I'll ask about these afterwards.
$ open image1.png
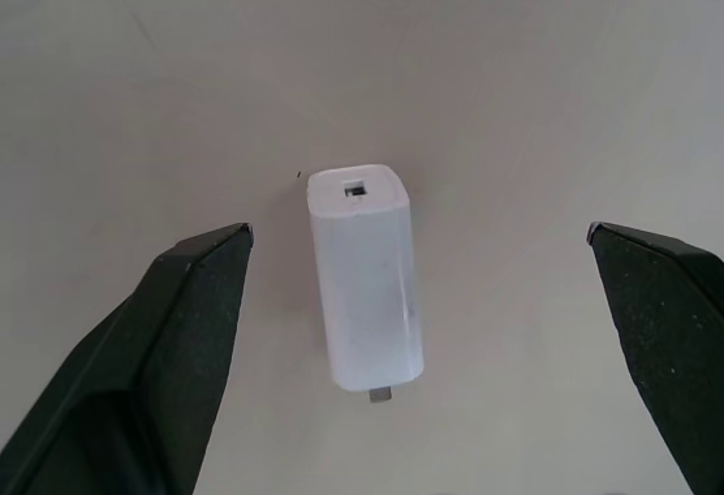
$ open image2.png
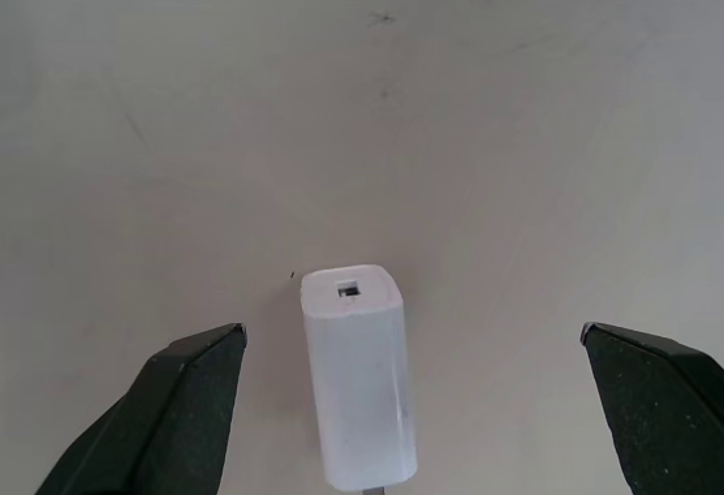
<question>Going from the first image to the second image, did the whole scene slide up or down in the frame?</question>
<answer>down</answer>
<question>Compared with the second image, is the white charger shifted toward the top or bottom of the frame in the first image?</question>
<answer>top</answer>
